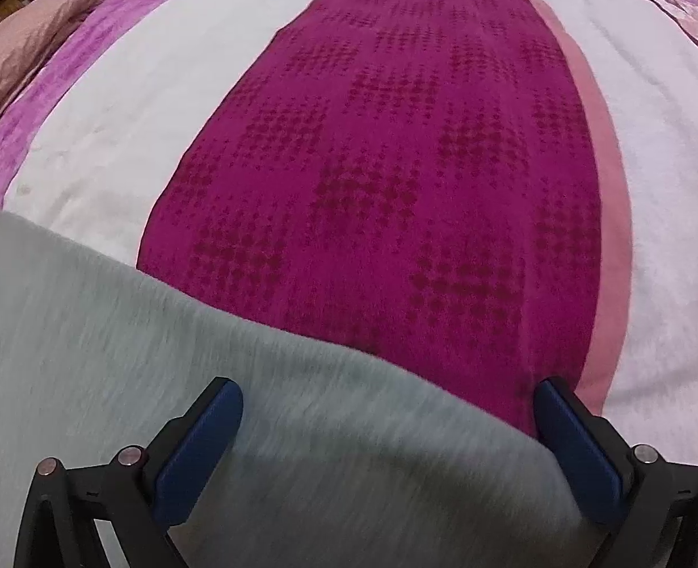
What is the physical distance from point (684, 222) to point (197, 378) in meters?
0.185

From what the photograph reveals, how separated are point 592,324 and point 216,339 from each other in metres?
0.112

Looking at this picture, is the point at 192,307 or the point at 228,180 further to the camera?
the point at 228,180

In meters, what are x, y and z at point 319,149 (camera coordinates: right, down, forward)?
(-0.012, -0.051, 0.126)

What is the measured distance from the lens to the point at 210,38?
0.676 feet

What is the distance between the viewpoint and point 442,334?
0.090m

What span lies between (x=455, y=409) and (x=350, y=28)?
0.682ft

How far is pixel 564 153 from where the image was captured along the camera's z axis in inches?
4.27

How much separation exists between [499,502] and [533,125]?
0.439ft

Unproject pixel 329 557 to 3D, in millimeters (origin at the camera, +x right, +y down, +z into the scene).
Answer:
(-7, 69, 68)

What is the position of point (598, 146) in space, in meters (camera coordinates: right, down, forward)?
(0.101, -0.057, 0.107)

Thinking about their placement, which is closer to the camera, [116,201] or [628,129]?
[628,129]

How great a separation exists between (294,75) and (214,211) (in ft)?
0.285

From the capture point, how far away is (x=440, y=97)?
12.9cm

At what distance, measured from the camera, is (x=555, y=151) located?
109 millimetres

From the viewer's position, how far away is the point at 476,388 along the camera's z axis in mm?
83

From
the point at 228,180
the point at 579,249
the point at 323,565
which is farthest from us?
the point at 228,180

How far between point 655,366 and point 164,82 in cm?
29.8

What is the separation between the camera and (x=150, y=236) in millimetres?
124

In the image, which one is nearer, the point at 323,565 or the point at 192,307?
the point at 323,565

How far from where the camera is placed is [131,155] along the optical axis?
0.154 meters

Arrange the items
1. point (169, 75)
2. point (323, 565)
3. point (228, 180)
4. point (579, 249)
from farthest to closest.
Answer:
point (169, 75) > point (228, 180) > point (579, 249) > point (323, 565)

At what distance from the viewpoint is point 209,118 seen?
0.497 feet
